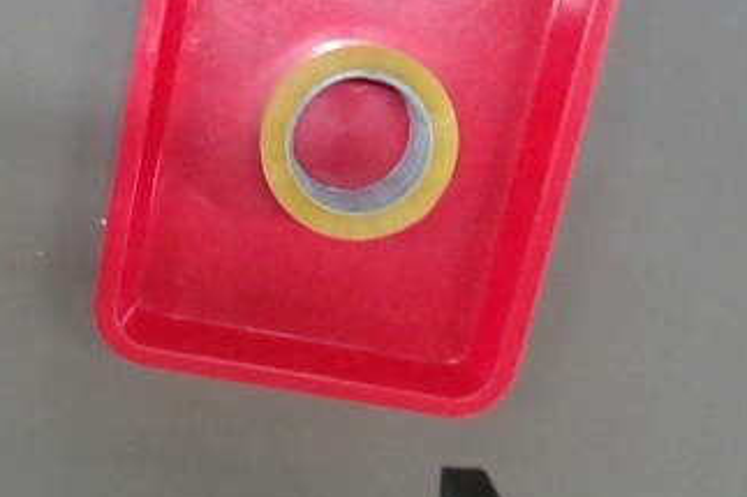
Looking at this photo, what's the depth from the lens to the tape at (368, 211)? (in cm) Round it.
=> 53 centimeters
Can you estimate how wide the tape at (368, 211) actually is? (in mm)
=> 110 millimeters
